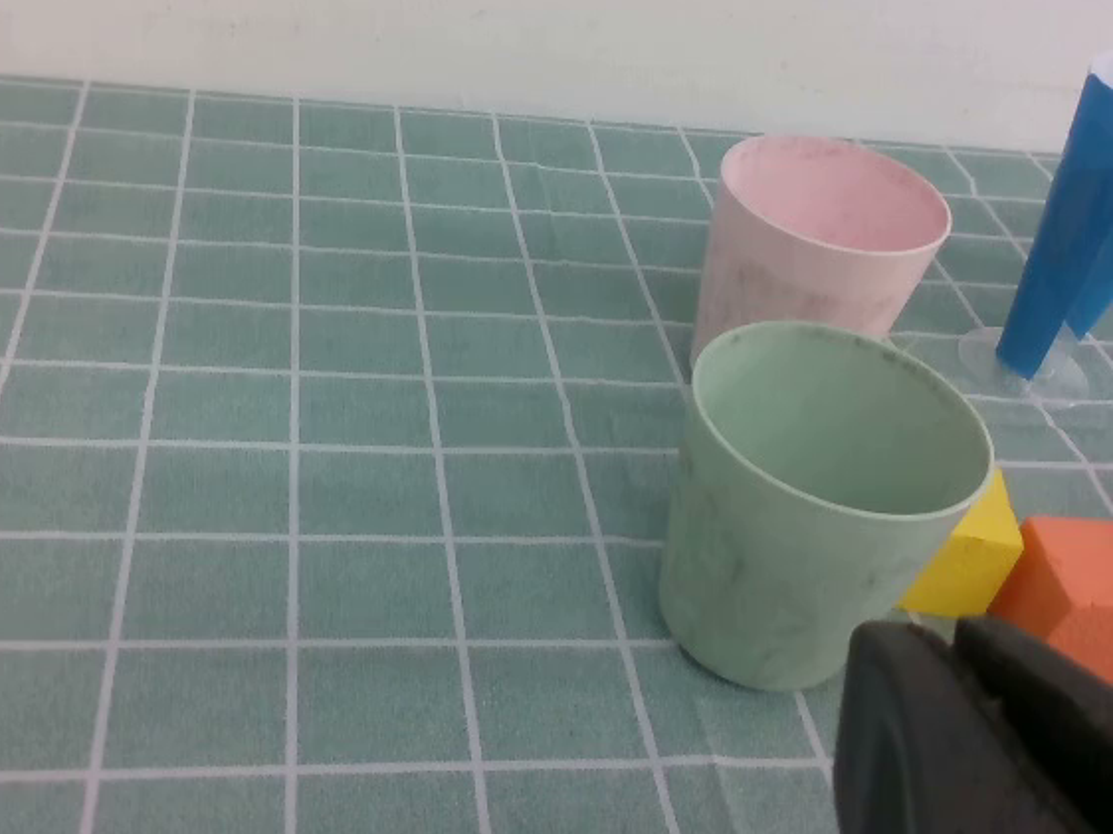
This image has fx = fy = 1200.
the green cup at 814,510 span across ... 0.074 m
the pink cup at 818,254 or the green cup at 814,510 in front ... the green cup
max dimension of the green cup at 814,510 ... 0.107 m
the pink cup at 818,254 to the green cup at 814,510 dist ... 0.131 m
